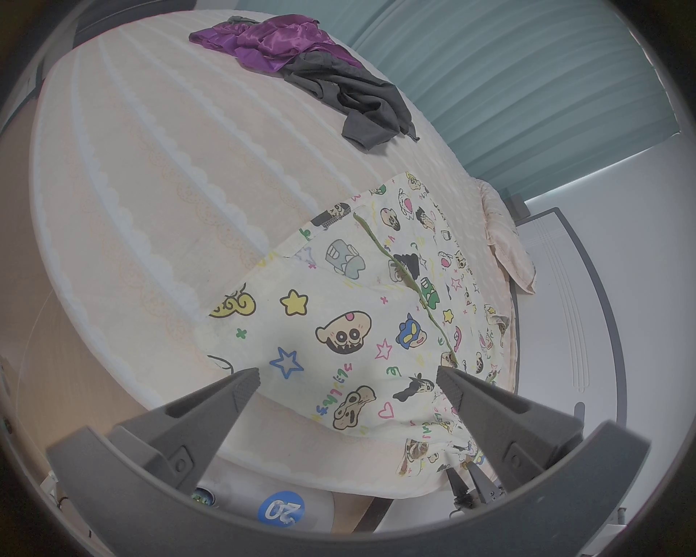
Could you tell me how far apart the spot at pixel (478, 130) and the spot at pixel (363, 184) really are? Use millimetres.
Answer:
1442 mm.
Camera distance of the spot at pixel (286, 420)? Use millimetres.
Answer:
125 mm.
The spot at pixel (363, 184) closer than 500 mm to the lens? True or false?
Answer:
True.
Work out how far the spot at pixel (335, 267) is from the camera's viewpoint. Use millimetres.
Answer:
195 mm.
